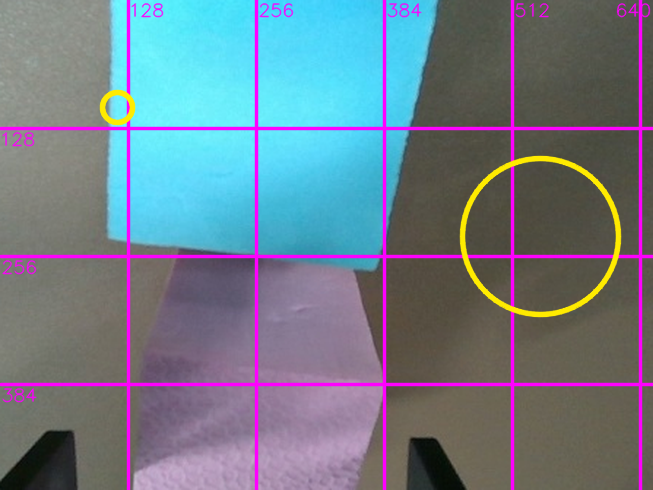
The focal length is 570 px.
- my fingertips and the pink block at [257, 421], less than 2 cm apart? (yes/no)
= No
